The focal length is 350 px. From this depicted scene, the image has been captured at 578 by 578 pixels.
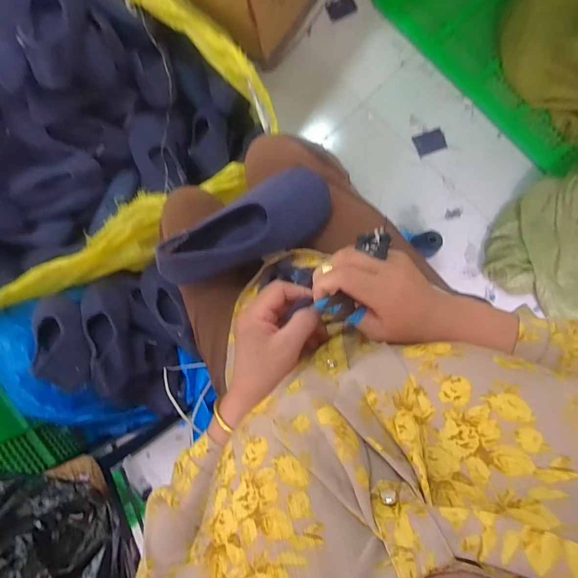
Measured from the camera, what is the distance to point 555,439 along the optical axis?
0.664 feet

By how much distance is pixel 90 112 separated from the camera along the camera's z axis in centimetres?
76.9

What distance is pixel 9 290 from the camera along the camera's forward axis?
78.1 cm

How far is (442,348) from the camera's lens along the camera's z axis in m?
0.274

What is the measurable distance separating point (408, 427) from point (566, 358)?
182 mm

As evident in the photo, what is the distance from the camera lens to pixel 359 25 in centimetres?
100.8

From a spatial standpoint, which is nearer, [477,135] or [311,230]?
[311,230]

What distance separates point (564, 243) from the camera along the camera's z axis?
861 millimetres

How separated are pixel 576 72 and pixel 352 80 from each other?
524mm

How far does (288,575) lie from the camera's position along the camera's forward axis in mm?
196

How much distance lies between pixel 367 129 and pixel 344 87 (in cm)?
13.6

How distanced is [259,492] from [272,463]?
1.9 cm

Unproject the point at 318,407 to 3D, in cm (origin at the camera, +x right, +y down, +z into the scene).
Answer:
(2.1, 8.4, 25.1)

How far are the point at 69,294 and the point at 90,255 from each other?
0.152 m

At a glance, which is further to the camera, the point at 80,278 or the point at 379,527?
the point at 80,278

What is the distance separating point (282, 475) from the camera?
0.237 metres

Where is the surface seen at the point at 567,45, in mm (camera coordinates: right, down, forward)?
(635, -555, 806)

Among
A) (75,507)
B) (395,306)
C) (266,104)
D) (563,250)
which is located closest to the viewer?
(395,306)

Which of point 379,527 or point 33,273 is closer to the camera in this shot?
point 379,527

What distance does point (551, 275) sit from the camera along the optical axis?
2.851 feet

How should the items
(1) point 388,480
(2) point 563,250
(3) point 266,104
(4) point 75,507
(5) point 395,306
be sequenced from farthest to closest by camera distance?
(2) point 563,250 > (3) point 266,104 > (4) point 75,507 > (5) point 395,306 > (1) point 388,480

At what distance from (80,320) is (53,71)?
48.0 centimetres

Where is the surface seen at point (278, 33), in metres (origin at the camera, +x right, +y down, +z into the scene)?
(-0.029, -0.695, 0.964)
